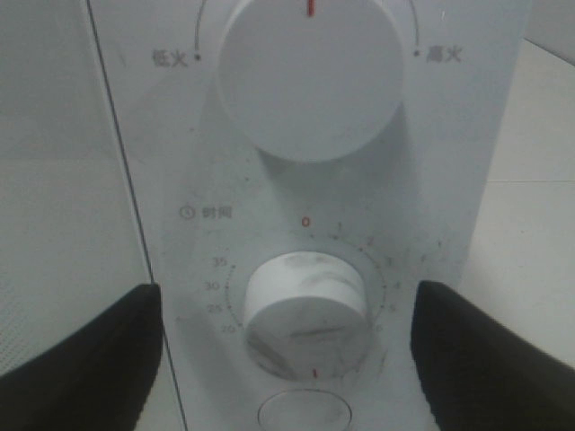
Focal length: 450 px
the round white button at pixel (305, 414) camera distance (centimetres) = 17.0
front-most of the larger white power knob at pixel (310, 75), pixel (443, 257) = larger white power knob at pixel (310, 75)
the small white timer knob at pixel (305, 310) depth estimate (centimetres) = 11.9
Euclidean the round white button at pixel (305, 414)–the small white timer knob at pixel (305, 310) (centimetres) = 7.3
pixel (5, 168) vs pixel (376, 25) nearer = pixel (376, 25)
